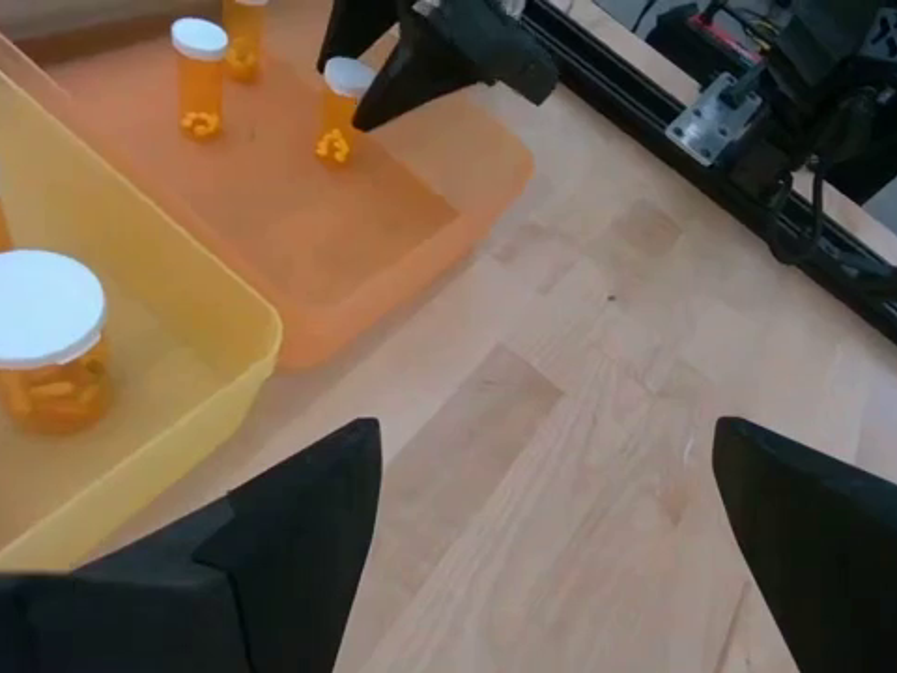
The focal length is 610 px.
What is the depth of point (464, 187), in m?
0.389
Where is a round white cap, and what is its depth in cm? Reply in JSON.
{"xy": [19, 311], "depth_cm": 19.8}
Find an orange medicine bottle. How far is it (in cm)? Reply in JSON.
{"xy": [348, 73], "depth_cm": 33.7}
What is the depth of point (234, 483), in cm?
25.8
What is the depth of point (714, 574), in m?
0.323
